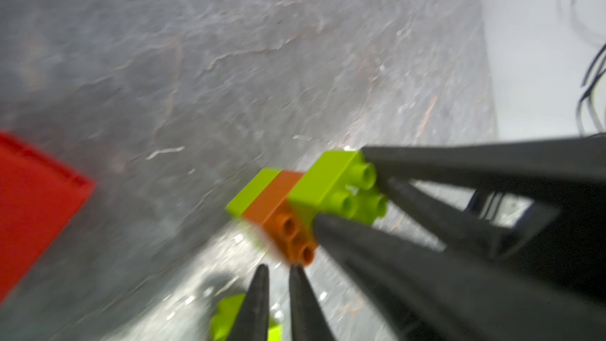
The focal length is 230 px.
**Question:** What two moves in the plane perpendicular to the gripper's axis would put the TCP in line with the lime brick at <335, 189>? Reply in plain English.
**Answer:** The gripper should go 2.2 centimetres right and 3.4 centimetres up.

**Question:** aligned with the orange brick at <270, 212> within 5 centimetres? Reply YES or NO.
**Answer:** YES

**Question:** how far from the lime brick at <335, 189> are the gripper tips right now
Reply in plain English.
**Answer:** approx 4.2 centimetres

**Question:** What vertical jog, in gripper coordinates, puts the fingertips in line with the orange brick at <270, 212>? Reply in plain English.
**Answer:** It's 2.1 centimetres up in the gripper's frame.

